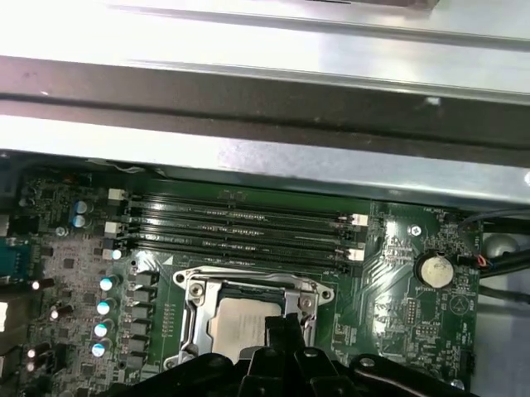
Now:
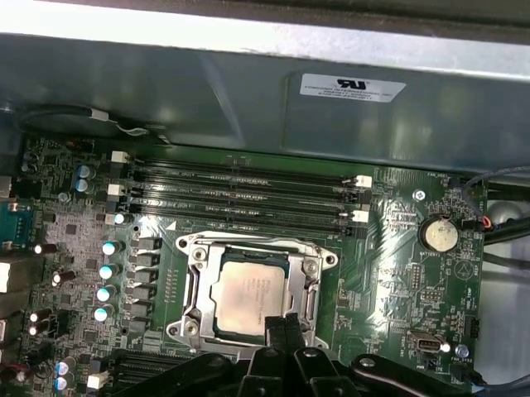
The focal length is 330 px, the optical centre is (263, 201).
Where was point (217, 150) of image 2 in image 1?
[214, 185]
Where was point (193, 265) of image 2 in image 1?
[190, 301]
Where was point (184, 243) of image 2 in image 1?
[181, 278]
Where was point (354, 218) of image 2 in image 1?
[350, 257]
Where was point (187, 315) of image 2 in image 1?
[184, 350]
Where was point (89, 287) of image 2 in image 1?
[87, 321]
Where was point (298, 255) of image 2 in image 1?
[294, 290]
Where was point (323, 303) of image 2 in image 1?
[319, 338]
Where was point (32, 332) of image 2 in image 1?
[30, 368]
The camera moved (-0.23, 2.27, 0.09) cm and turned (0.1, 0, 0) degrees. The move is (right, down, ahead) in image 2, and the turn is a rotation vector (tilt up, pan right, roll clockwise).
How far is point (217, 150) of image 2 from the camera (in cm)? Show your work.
Same point in image 1: (214, 185)
Lens distortion: small
Corrected for the turn = (214, 185) rotated by (-0.1, 0, 0) degrees = (214, 186)
Parallax in y = 186 - 150 = 36 px
Pixels from centre = 186 - 201 = -15 px
Depth = (focal length * move down - pixels from centre * move ahead) / parallax = (330 * 2.27 - (-15) * 0.09) / 36 = (749.1 - (-1.35)) / 36 = 750.45 / 36 = 20.8 cm
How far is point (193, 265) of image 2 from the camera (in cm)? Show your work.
Same point in image 1: (190, 301)
Lens distortion: small
Corrected for the turn = (190, 301) rotated by (-0.1, 0, 0) degrees = (190, 302)
Parallax in y = 302 - 265 = 37 px
Pixels from centre = 302 - 201 = 101 px
Depth = (focal length * move down - pixels from centre * move ahead) / parallax = (330 * 2.27 - 101 * 0.09) / 37 = (749.1 - 9.09) / 37 = 740.01 / 37 = 20.0 cm
